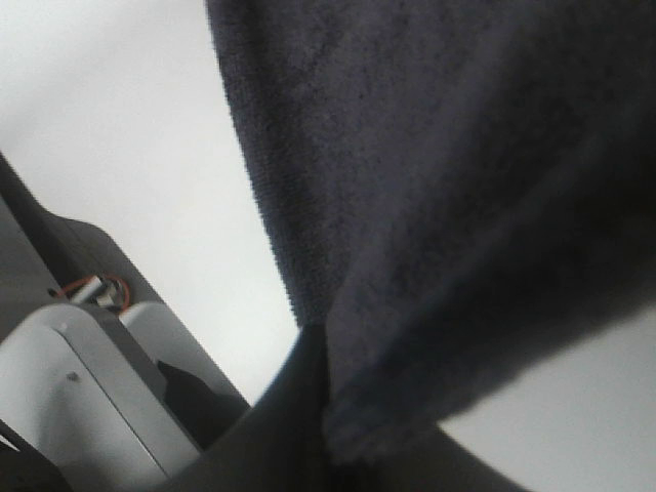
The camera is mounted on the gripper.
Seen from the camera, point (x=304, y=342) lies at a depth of 0.106 m.
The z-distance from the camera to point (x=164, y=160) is 0.336 m.
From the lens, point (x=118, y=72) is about 0.354 m away.
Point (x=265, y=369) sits 0.301 m from the camera.
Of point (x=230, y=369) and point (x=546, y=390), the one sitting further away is point (x=230, y=369).
